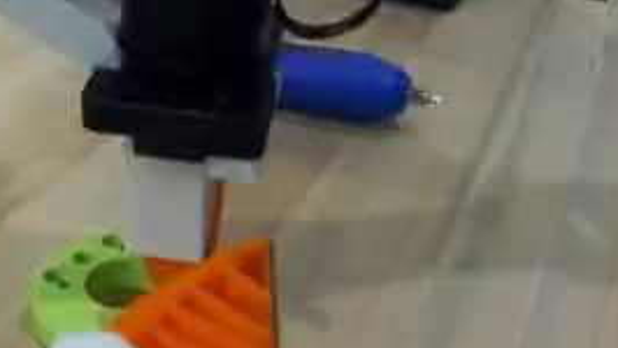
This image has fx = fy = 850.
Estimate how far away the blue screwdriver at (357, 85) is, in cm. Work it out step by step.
True size ≈ 4.7 cm
Endpoints: (353, 120), (362, 51)
Size in the image = √((362 - 353)² + (120 - 51)²) = 70 px
Distance = focal length · true size / size in the image = 850 · 4.7 / 70 = 57.1 cm
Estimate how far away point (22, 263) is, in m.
0.439
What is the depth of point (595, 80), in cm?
68.3
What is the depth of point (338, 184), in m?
0.526
